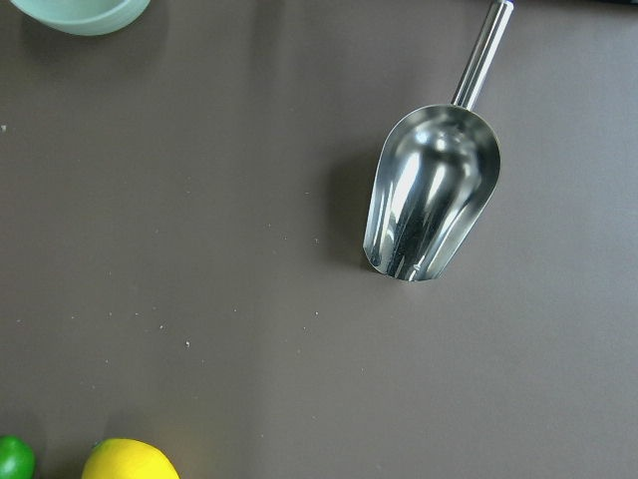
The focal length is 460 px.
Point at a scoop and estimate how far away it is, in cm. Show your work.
Position in the image: (440, 162)
Edge pixels: (400, 121), (500, 155)
Span in the image = sqrt((500 - 400)^2 + (155 - 121)^2) = 106 px
Actual span ≈ 8.6 cm
Depth = focal length * actual span / span in the image = 460 * 8.6 / 106 = 37.3 cm
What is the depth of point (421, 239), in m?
0.392
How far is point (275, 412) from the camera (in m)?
0.393
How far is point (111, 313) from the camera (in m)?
0.399
